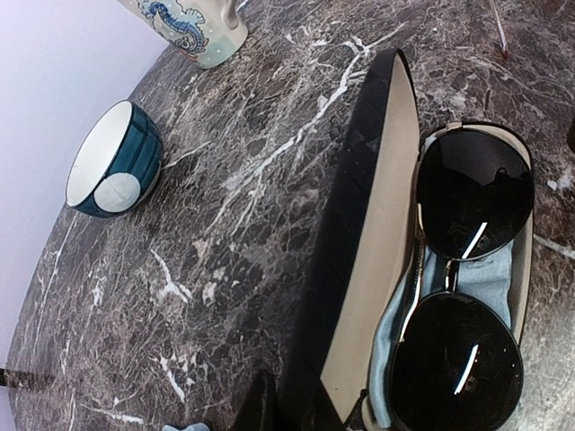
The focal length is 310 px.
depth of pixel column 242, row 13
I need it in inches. Roughly 13.7 in from the viewpoint.
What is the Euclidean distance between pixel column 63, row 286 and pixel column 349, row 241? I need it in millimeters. approx 398 mm
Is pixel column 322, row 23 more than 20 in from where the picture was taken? No.
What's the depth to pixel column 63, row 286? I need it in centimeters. 32.5 cm.
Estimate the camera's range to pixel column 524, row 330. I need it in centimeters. Its depth is about 10.2 cm.
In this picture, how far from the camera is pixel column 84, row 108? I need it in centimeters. Depth: 41.1 cm.
